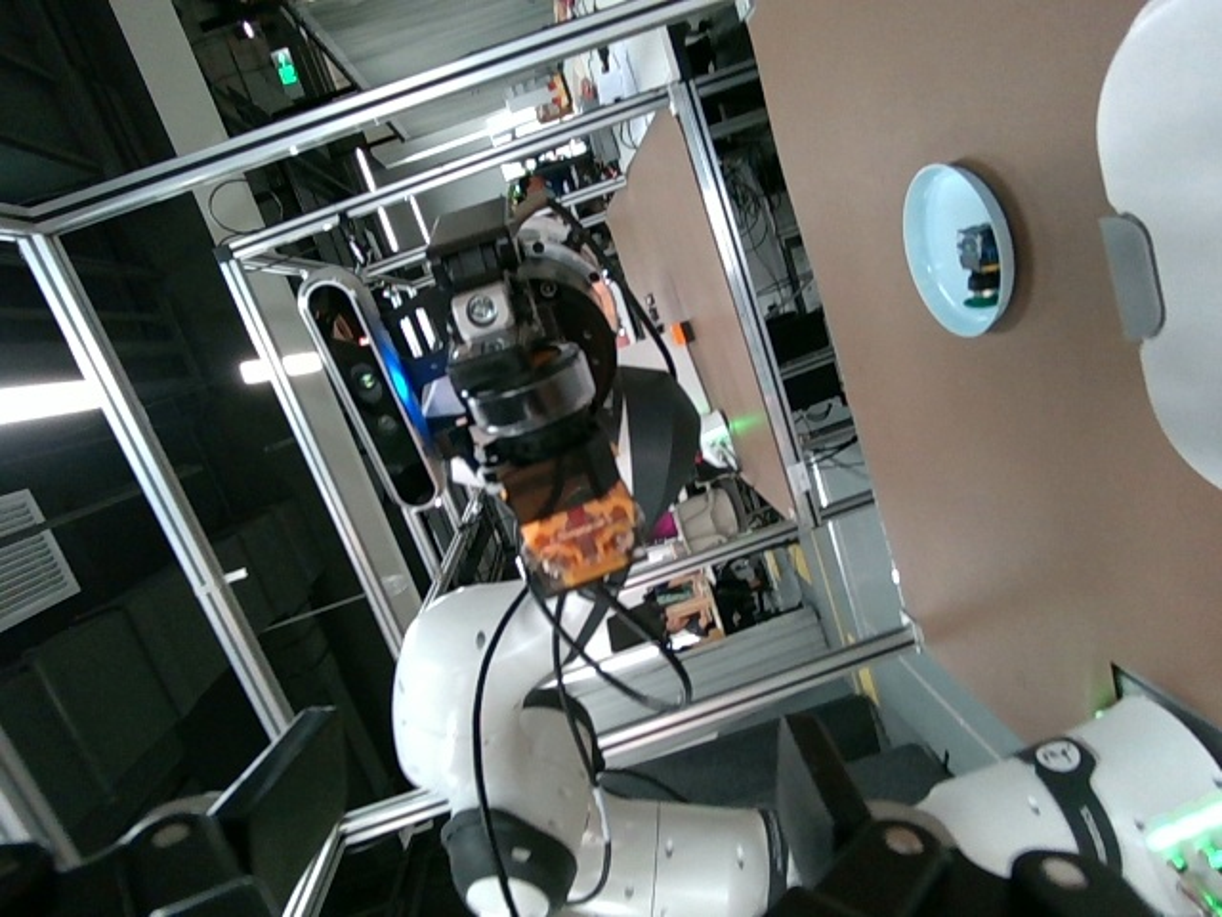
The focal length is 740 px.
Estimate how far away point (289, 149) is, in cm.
114.0
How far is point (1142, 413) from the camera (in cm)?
61.1
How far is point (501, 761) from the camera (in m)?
0.574
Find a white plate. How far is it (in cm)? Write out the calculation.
Position in the image: (948, 201)
Endpoints: (946, 164), (971, 335)
Apparent span = √((971 − 946)² + (335 − 164)²) = 173 px
Physical span ≈ 17.9 cm
Depth = focal length × physical span / apparent span = 740 × 17.9 / 173 = 76.6 cm
